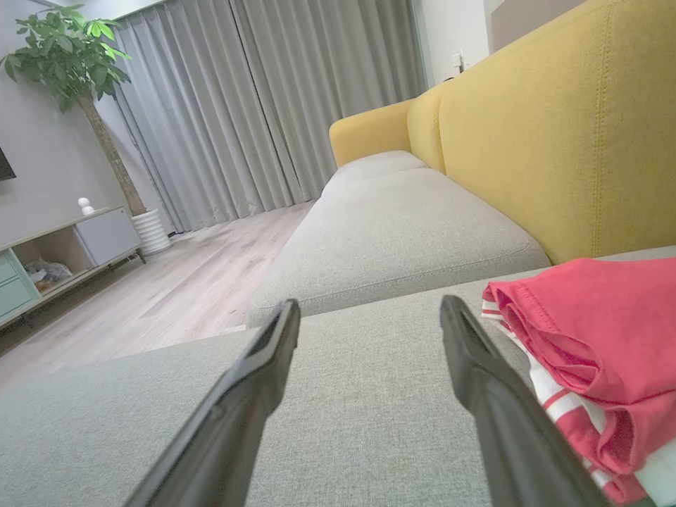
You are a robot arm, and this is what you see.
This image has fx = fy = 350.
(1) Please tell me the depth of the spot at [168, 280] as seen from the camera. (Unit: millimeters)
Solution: The camera is 2259 mm from the spot at [168, 280].
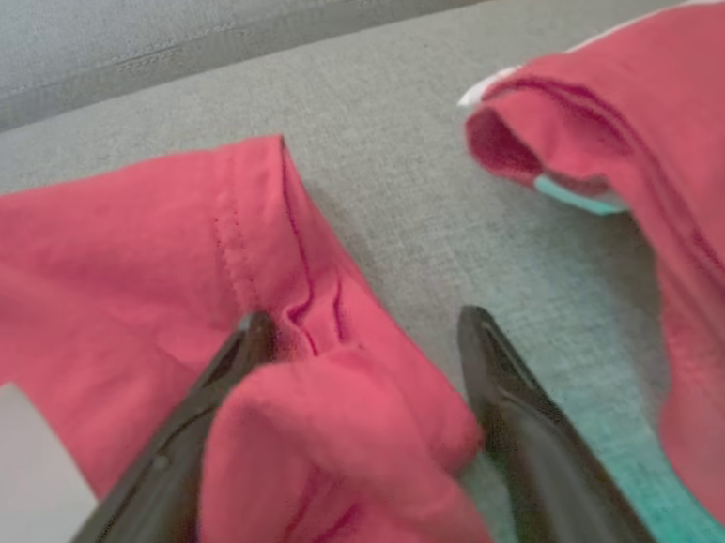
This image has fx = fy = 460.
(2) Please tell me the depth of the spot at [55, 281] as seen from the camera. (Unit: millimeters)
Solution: The camera is 103 mm from the spot at [55, 281].
